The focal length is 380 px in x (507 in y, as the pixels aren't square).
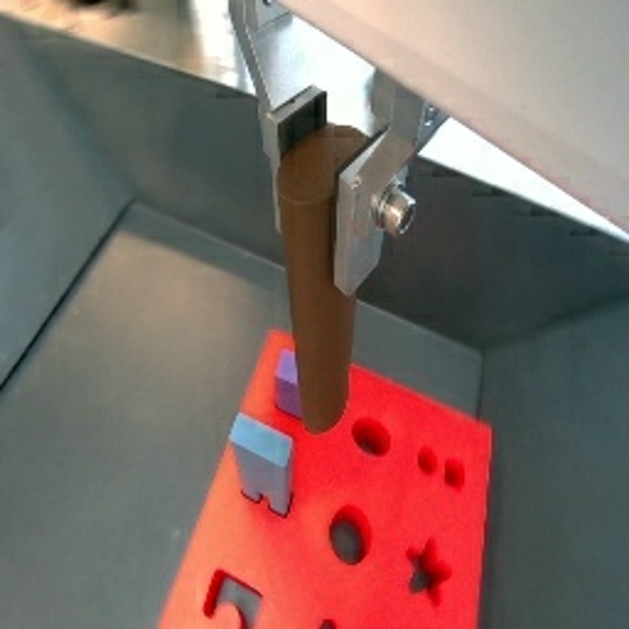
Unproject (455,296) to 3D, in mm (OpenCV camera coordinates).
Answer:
(169, -16, 436)

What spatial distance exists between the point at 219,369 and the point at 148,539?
0.471 ft

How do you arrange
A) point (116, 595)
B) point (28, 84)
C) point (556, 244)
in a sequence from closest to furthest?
point (116, 595) < point (556, 244) < point (28, 84)

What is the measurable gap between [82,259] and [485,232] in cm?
47.0

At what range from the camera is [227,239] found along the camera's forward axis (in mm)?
505

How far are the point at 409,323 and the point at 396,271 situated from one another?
0.185 ft

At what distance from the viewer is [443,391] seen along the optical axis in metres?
0.436

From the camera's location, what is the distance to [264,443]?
24.8 centimetres

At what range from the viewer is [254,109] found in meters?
0.408

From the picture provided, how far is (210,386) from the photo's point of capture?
423mm

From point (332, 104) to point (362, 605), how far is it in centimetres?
38.2

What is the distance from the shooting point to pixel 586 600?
0.282 m

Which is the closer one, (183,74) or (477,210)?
(477,210)

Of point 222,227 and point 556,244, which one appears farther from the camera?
point 222,227

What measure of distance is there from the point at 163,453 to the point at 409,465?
0.243 metres

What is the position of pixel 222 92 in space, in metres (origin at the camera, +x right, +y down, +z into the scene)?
(-0.091, -0.179, 0.411)

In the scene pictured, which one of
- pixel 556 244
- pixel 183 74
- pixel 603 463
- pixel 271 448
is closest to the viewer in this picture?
pixel 271 448

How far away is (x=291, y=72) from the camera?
0.128 metres

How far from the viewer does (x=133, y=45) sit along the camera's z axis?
0.430 metres

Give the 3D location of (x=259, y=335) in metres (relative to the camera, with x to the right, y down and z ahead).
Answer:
(-0.057, 0.019, 0.453)

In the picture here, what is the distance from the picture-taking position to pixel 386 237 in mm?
430

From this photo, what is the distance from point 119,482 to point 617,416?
45.8 centimetres
